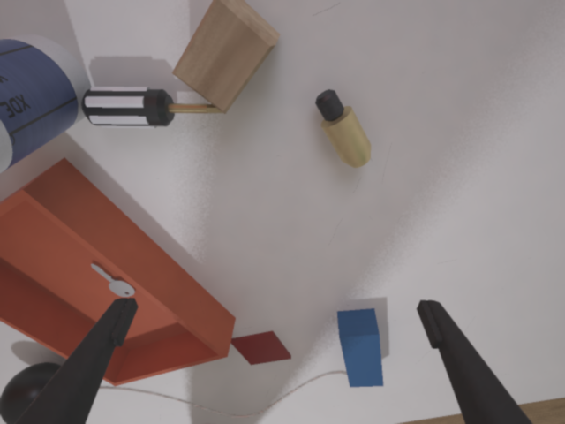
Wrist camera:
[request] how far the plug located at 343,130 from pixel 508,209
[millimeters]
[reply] 133 mm
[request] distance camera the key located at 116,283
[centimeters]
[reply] 27.6 cm
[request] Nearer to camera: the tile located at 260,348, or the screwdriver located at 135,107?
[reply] the screwdriver
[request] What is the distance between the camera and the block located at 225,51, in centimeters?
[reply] 13.6 cm
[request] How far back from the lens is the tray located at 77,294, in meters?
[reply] 0.295 m
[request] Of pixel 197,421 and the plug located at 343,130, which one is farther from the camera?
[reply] pixel 197,421
